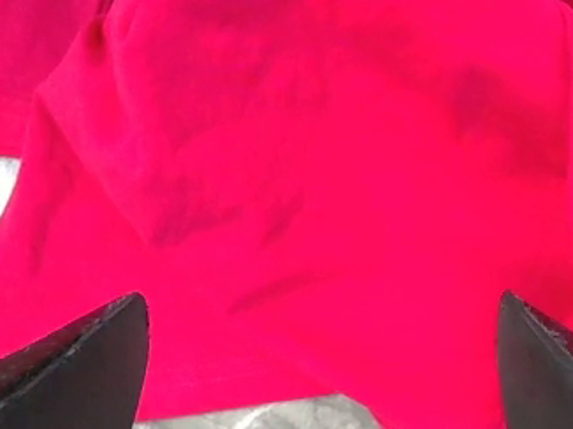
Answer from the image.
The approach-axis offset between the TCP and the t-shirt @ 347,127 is 10.8 cm.
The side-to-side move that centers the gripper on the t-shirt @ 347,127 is 0.6 cm right.
